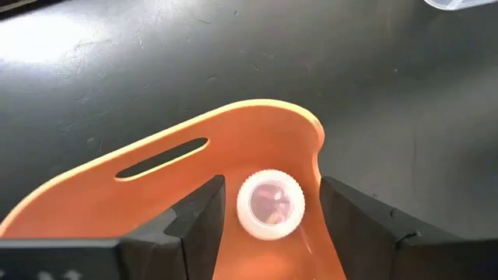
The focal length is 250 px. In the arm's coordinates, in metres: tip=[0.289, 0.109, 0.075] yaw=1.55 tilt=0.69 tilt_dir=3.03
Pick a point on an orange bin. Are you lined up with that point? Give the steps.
Orange bin: pixel (156, 183)
Going straight down, the gripper lands at: (256, 204)
Offset right in the picture ~ -0.065 m
Offset up in the picture ~ 0.010 m
Picture right, in the arm's axes = (cos(yaw), sin(yaw)) = (cos(1.55), sin(1.55)) = (0.021, 1.000)
Picture up, in the arm's axes = (-sin(yaw), cos(yaw)) = (-1.000, 0.021)
Move = offset right * picture right + offset up * picture up = -0.065 * (0.021, 1.000) + 0.010 * (-1.000, 0.021) = (-0.011, -0.065) m
Goal = tip + move = (0.289, 0.109) + (-0.011, -0.065) = (0.278, 0.044) m
Distance to move = sqrt((-0.011)**2 + (-0.065)**2) = 0.066 m
Lined up (within 0.02 m)? 0.066 >= 0.02, so no
